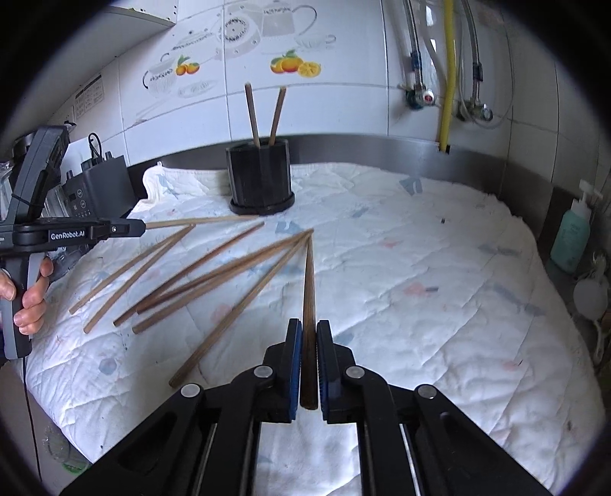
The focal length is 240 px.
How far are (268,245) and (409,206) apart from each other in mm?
251

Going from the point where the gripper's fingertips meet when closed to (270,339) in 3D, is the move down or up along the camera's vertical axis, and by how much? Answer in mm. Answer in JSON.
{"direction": "down", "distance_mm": 22}

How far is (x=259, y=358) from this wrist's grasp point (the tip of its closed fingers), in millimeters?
55

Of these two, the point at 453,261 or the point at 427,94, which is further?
the point at 427,94

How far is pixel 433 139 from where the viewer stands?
395 millimetres

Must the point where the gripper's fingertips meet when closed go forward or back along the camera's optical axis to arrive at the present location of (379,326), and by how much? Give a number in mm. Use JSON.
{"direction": "forward", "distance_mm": 44}

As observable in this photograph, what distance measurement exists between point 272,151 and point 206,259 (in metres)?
0.18

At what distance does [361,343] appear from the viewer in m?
0.16

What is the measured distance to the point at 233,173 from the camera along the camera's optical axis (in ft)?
1.12

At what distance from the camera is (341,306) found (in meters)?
0.20

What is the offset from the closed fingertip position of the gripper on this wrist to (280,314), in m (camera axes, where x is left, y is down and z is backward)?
(0.023, 0.006, -0.063)

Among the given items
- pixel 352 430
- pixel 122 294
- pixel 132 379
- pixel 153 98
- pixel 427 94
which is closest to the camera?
pixel 352 430

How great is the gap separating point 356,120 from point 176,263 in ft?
1.35

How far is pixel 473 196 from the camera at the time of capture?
377 mm

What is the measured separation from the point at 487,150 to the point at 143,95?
2.756ft

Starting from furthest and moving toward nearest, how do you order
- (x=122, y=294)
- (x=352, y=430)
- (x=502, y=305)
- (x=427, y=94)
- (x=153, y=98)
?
(x=153, y=98), (x=427, y=94), (x=122, y=294), (x=502, y=305), (x=352, y=430)

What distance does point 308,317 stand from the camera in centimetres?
13.6

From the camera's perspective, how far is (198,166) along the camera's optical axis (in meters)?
0.45

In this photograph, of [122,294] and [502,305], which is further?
[122,294]

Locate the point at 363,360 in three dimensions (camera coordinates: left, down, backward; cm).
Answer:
(-3.9, 6.7, -14.9)

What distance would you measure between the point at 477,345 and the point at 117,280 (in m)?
0.41

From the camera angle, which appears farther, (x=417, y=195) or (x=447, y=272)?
(x=417, y=195)

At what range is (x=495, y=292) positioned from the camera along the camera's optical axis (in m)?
0.19

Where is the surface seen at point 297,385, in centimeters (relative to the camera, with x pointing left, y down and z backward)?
(0.4, 4.6, -7.9)

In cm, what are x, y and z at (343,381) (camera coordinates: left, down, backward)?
(-1.3, 4.2, -7.5)

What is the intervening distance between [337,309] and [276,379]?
124 mm

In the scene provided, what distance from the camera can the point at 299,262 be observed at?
25.3 cm
